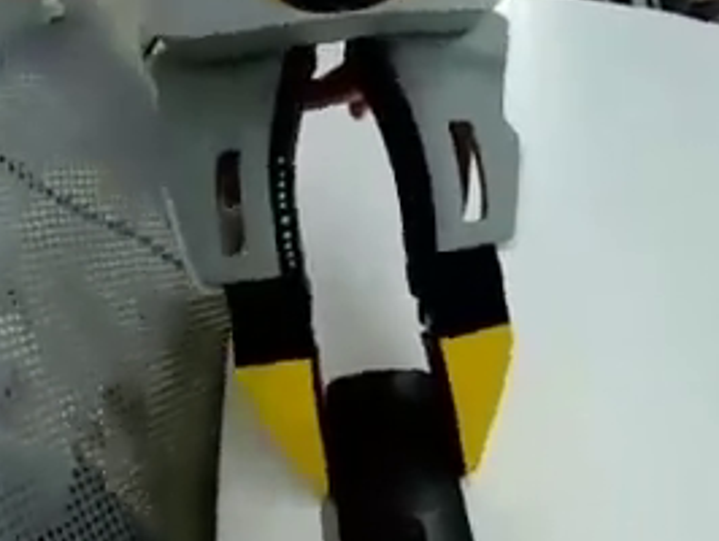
Is the gap between the camera and the spot at pixel (690, 512) smaller than 30 cm? Yes or no?
Answer:
Yes.
Less than 32 cm from the camera: is that where the spot at pixel (460, 50) is? Yes or no?
Answer:
Yes.
The spot at pixel (690, 512) from the spot at pixel (358, 155), distance?
Answer:
25.5 cm.
Relative to the spot at pixel (617, 490), how far back does the spot at pixel (641, 263) sit?
Answer:
8.6 cm.
